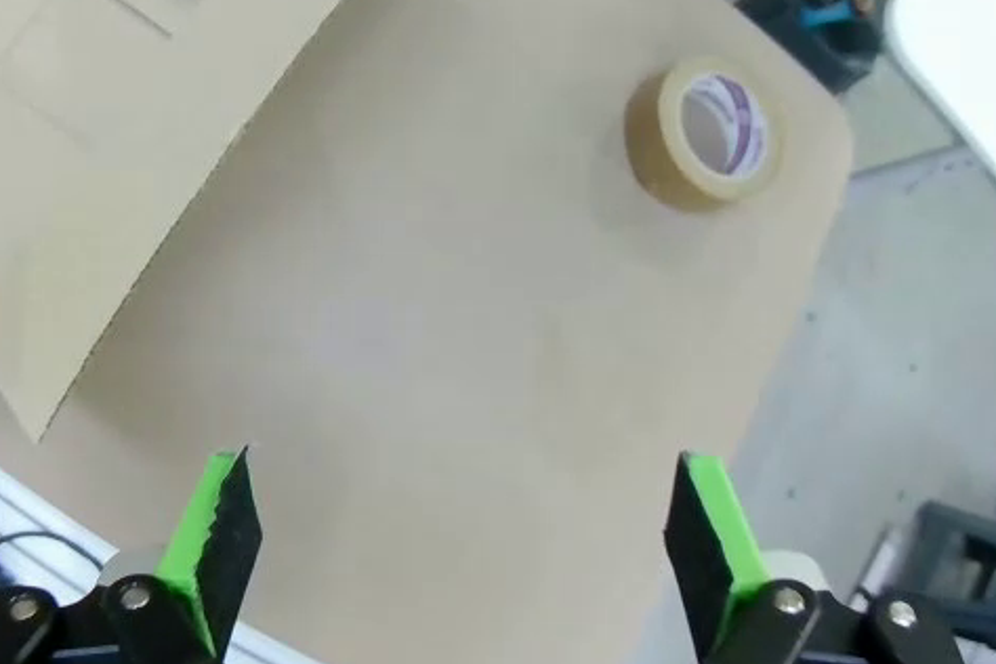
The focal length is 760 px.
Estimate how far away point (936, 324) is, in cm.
171.7
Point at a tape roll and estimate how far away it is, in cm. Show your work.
Pixel: (700, 122)
Endpoints: (678, 65), (725, 205)
Size in pixels = sqrt((725 - 678)**2 + (205 - 65)**2) = 148 px
True size ~ 10.5 cm
Distance from the camera = focal length * true size / size in pixels = 760 * 10.5 / 148 = 53.9 cm
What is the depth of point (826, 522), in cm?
156.2
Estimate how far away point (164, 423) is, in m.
0.45
